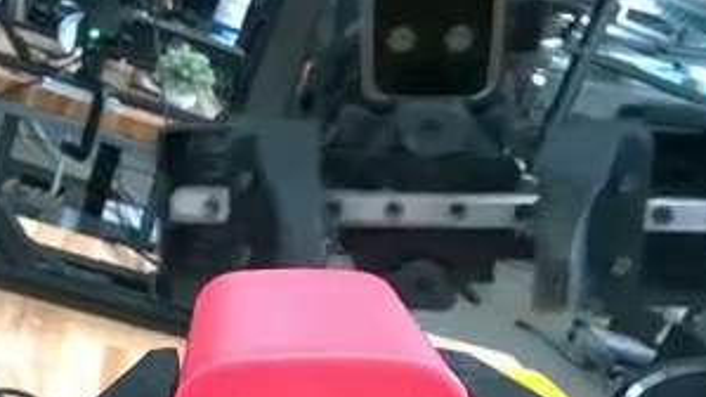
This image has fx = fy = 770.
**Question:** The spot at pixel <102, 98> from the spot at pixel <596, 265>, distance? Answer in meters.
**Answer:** around 1.504 m

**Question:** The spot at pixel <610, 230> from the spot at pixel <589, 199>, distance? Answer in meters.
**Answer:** around 0.031 m

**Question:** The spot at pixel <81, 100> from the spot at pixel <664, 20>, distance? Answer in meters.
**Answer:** around 4.411 m

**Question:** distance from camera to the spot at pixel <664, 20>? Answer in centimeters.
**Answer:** around 511.7 cm

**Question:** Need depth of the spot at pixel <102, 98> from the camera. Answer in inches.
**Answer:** around 62.8 in

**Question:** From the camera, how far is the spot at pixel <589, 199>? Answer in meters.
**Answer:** around 0.209 m

